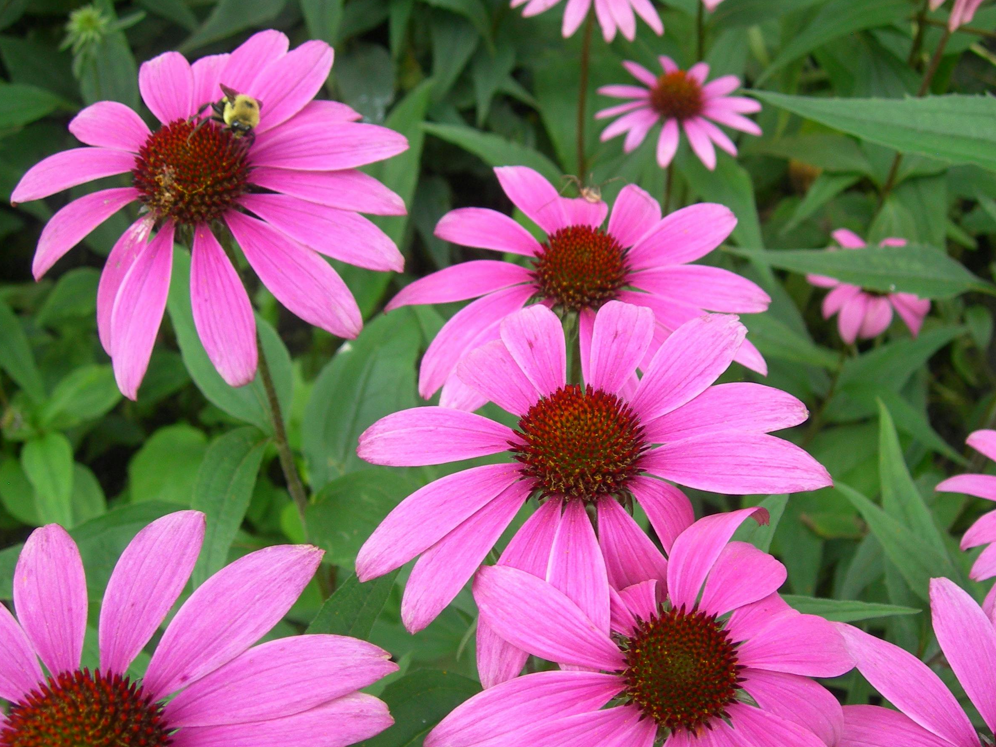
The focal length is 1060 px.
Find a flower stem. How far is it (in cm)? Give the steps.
Position in the image: (281, 436)
Edge pixels: (256, 333), (303, 523)
Size in the image = √((303 - 256)² + (523 - 333)²) = 196 px
Physical size ≈ 4.9 cm
Depth = focal length × physical size / size in the image = 1060 × 4.9 / 196 = 26.5 cm
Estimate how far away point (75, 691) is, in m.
0.19
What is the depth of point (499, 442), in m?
0.21
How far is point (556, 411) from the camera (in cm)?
20.2
